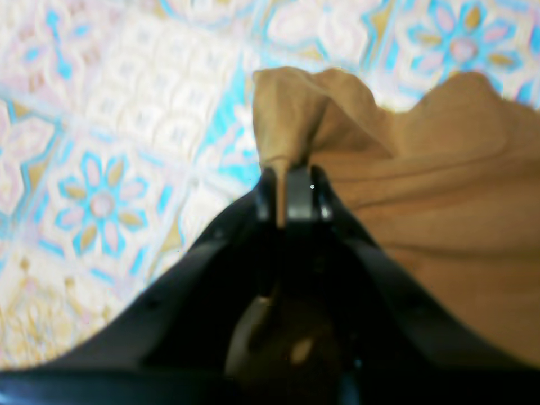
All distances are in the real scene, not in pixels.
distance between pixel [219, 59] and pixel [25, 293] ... 200mm.
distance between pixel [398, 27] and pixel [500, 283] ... 161mm.
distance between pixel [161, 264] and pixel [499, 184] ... 191mm.
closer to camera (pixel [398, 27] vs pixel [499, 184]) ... Pixel [499, 184].
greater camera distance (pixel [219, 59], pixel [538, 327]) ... Pixel [219, 59].
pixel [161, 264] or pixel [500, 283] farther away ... Pixel [161, 264].
